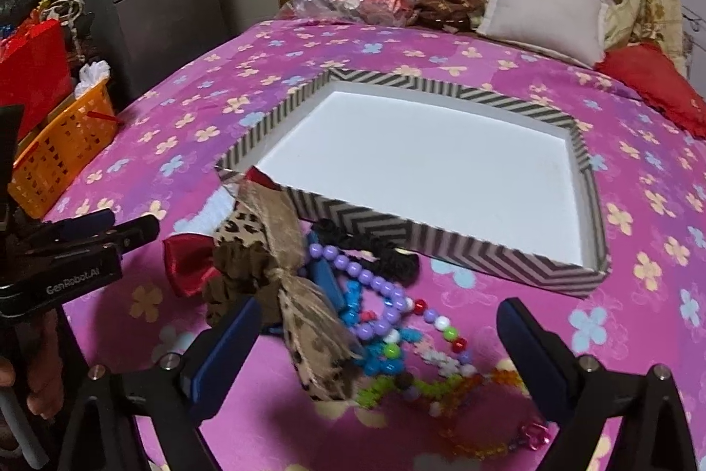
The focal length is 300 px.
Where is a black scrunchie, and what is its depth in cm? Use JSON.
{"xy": [396, 267], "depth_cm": 19.0}
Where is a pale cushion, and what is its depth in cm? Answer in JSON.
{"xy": [537, 11], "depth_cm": 65.0}
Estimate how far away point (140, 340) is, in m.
0.167
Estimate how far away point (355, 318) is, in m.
0.170
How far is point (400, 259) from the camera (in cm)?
19.5
